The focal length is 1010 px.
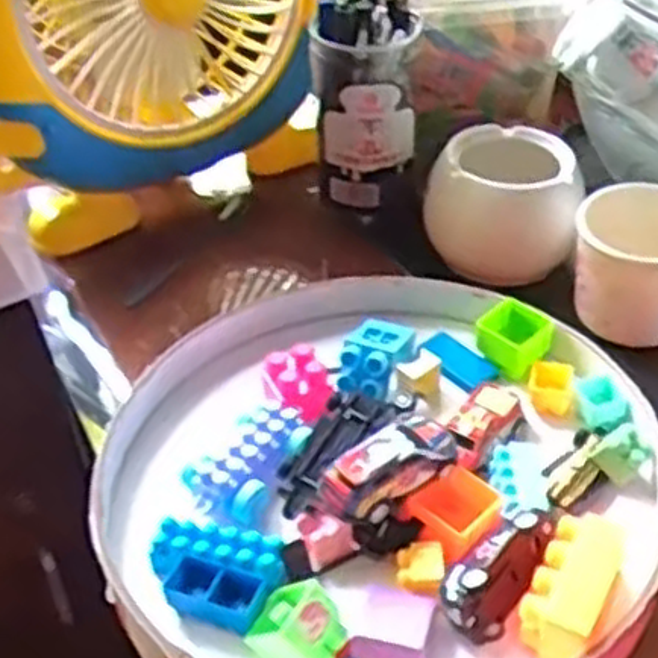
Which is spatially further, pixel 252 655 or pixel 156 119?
pixel 156 119

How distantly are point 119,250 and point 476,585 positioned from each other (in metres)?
0.355

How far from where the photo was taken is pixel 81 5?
1.895 ft

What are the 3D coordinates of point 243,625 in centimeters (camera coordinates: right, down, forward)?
(-3.5, 12.1, 41.7)

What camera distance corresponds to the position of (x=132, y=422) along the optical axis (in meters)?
0.496

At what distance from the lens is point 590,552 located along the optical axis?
1.353ft

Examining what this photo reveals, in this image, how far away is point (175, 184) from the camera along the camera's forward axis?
68.1 cm

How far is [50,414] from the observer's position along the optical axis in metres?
0.770

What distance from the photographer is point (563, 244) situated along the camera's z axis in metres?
0.604

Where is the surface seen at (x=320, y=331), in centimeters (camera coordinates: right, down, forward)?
(-0.5, 0.1, 56.4)

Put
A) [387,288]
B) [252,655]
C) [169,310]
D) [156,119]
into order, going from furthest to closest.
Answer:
[169,310] → [156,119] → [387,288] → [252,655]

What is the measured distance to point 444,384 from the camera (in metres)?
0.528

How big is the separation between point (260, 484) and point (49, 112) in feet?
0.843

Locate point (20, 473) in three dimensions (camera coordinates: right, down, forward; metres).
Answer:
(-0.242, 0.113, 0.798)

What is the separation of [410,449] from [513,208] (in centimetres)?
21.1

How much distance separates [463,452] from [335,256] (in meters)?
0.259

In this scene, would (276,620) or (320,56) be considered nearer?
(276,620)

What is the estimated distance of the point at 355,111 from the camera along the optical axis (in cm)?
59.7

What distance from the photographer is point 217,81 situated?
0.683 m

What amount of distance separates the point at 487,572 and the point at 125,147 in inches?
14.63

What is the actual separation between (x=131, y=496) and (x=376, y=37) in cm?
29.0

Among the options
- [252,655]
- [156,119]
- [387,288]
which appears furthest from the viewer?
[156,119]
